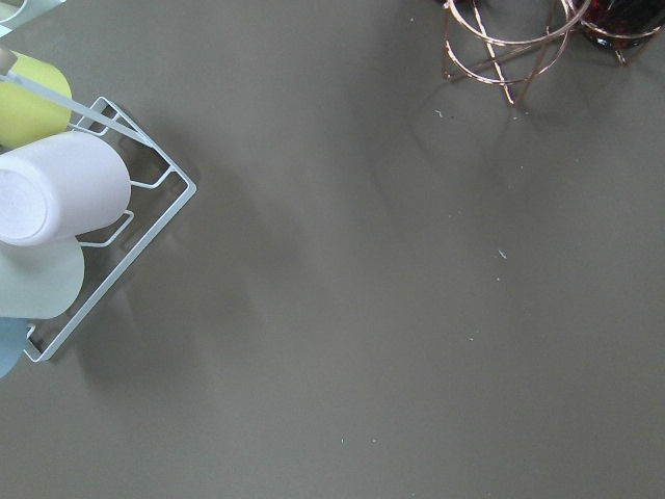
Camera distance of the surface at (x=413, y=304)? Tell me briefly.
I'd estimate 0.400m.

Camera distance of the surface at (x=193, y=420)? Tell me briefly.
I'd estimate 0.432m.

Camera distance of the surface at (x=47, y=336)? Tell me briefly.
I'd estimate 0.466m.

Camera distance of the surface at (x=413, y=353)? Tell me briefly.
I'd estimate 0.398m.

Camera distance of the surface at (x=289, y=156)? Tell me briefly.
I'd estimate 0.428m.

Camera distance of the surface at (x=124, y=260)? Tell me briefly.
I'd estimate 0.444m.

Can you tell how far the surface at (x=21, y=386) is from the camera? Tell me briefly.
Around 0.469m.

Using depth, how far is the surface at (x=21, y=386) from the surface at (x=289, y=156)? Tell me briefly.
I'd say 0.344m.

